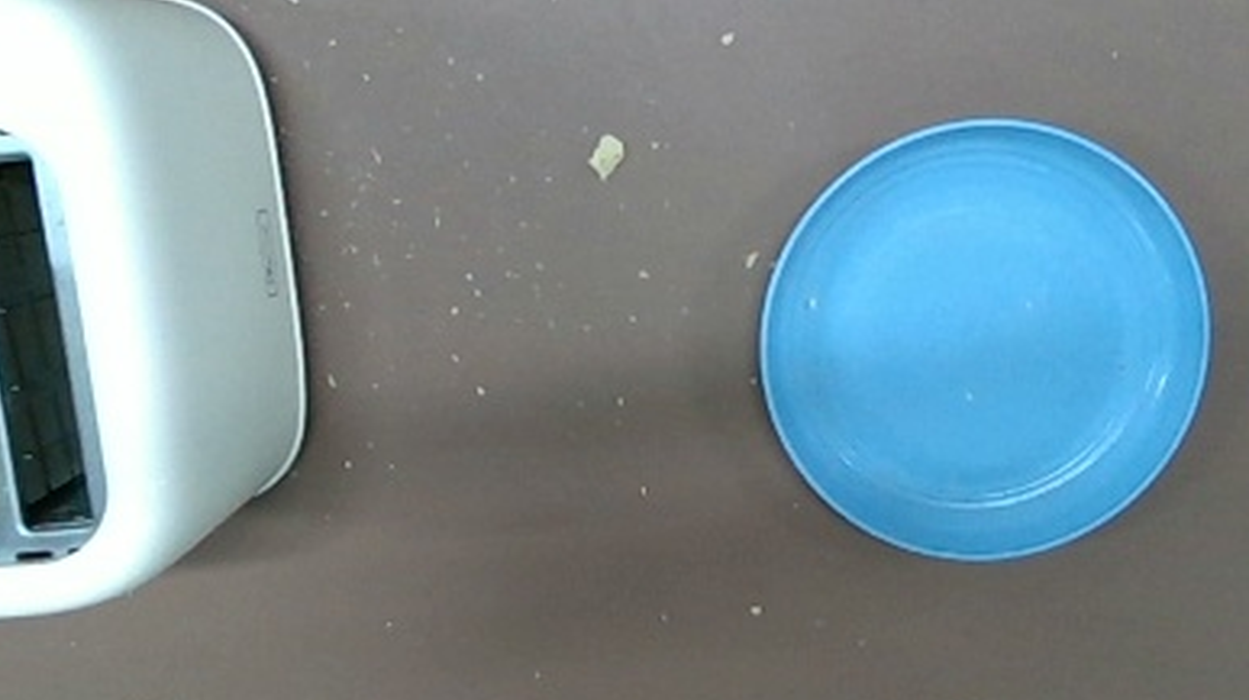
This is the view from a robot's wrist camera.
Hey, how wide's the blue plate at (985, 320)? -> That'd be about 0.197 m.
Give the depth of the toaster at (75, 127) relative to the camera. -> Roughly 0.410 m from the viewpoint.
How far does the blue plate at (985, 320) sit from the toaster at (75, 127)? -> Approximately 0.382 m.
